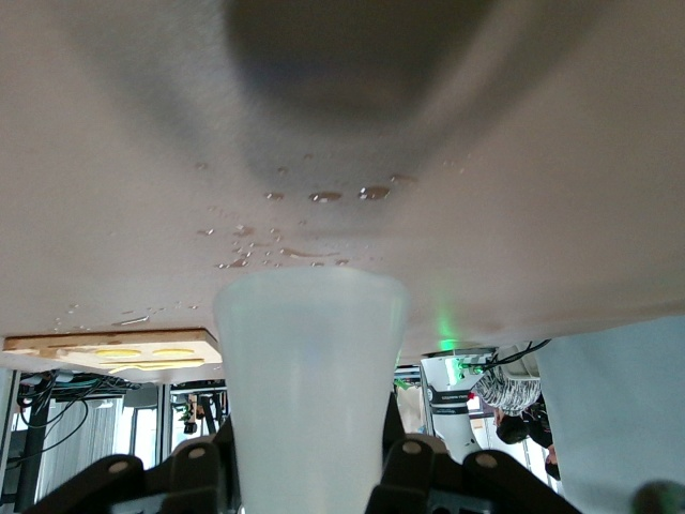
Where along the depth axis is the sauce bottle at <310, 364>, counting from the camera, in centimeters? 13.0
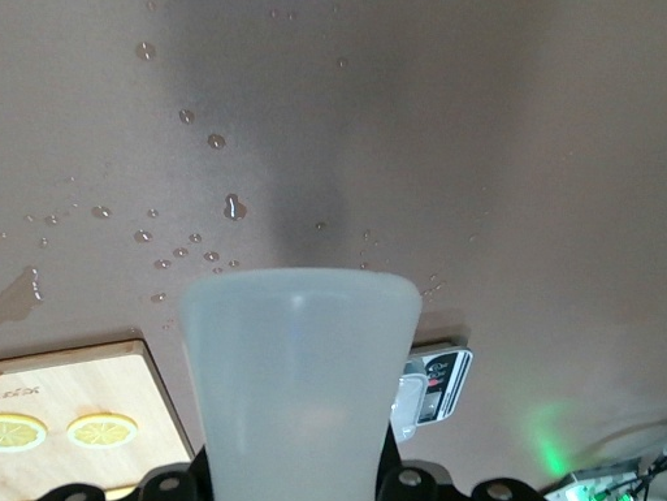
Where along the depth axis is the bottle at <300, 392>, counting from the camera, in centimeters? 13.0
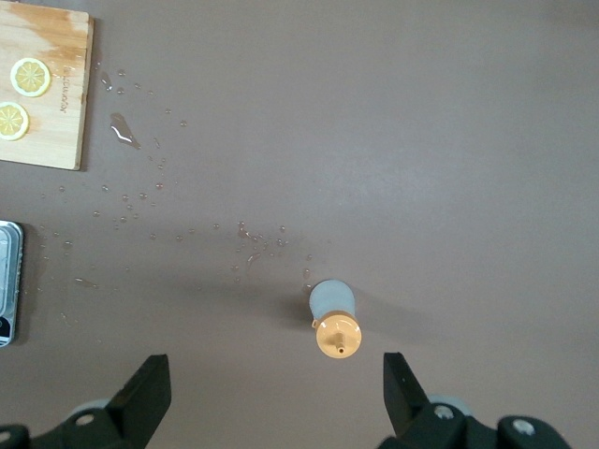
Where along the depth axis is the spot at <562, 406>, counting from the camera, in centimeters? 58.1
